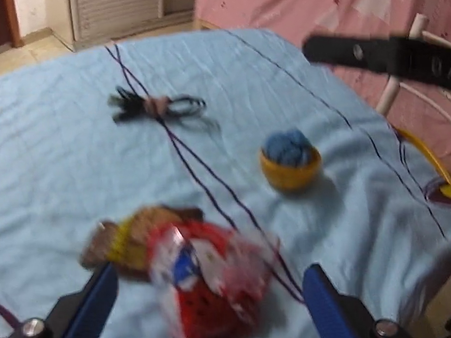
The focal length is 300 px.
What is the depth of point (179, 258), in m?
0.127
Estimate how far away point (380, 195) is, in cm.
20.6
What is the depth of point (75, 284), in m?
0.143
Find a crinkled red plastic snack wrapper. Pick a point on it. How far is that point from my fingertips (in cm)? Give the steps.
Where the fingertips would meet: pixel (208, 273), depth ≈ 13.1 cm
Crinkled red plastic snack wrapper: pixel (208, 273), depth ≈ 12.4 cm
Ahead = object depth - fingertip depth = 12.4 - 13.1 = -0.7 cm
Right of the fingertips ≈ 0.0 cm
Down from the fingertips ≈ -0.2 cm
Distance = sqrt(ahead^2 + right^2 + down^2) = sqrt((-0.7)^2 + 0.0^2 + (-0.2)^2) = 0.7 cm
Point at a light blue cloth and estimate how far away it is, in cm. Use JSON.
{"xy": [39, 163], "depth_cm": 19.5}
